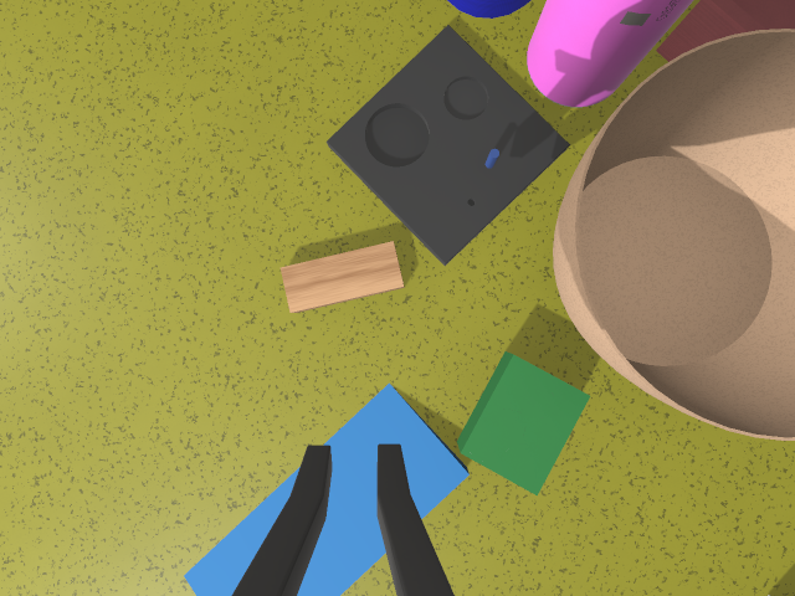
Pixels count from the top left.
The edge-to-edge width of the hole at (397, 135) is 34 millimetres.
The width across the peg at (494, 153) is 5 millimetres.
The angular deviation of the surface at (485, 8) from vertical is 0°.
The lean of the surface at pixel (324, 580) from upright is 78°.
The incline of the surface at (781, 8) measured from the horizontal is 0°.
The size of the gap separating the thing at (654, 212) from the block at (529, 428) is 18 millimetres.
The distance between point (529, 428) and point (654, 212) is 131 millimetres.
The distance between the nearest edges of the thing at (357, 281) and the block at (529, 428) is 63 millimetres.
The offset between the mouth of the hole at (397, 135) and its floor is 5 millimetres.
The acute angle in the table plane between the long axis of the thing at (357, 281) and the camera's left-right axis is 13°.
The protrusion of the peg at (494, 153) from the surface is 17 millimetres.
